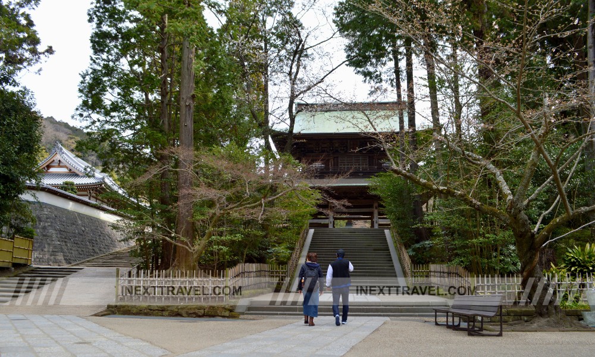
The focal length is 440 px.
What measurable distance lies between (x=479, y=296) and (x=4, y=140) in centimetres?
1451

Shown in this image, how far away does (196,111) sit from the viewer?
16.0m

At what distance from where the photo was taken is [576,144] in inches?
547

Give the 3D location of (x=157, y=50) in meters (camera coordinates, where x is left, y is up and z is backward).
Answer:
(5.32, 4.84, -16.77)

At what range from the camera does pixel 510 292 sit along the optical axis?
344 inches

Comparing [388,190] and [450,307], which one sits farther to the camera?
[388,190]

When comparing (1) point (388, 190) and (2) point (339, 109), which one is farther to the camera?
(1) point (388, 190)

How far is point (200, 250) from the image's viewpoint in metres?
11.3

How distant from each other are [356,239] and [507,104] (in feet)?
42.1

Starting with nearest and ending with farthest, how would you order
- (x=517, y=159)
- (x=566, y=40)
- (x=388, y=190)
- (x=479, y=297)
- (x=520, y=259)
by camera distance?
(x=479, y=297) → (x=520, y=259) → (x=517, y=159) → (x=566, y=40) → (x=388, y=190)

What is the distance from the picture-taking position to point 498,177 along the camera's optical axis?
29.0 ft

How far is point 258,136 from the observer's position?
16.9m

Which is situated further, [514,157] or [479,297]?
[514,157]

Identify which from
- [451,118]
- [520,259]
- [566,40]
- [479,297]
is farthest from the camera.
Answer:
[566,40]

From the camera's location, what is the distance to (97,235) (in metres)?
24.9

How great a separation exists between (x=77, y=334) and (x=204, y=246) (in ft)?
15.8

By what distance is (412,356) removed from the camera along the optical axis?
513 cm

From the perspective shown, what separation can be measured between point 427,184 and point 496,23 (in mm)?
6802

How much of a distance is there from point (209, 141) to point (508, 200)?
1077 cm

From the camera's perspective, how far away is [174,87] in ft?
57.8

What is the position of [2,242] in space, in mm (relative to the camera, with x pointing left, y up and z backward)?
(10319, -2239, -15469)

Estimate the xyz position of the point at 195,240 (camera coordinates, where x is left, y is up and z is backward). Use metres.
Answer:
(3.12, -1.88, -13.52)

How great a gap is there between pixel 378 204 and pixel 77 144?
16.4 m
